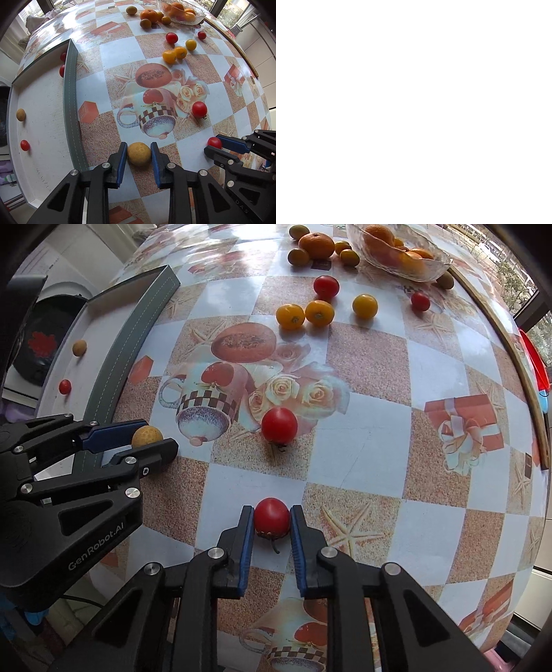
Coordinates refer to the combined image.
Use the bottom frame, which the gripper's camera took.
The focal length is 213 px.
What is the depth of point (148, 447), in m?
0.117
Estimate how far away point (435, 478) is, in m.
0.115
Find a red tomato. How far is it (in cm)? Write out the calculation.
Pixel: (272, 517)
Opposite edges: (263, 538), (281, 501)
Apparent size = sqrt((281 - 263)**2 + (538 - 501)**2) = 41 px
Real size ~ 2.3 cm
Distance = focal length * real size / apparent size = 213 * 2.3 / 41 = 11.9 cm
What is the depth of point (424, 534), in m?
0.112
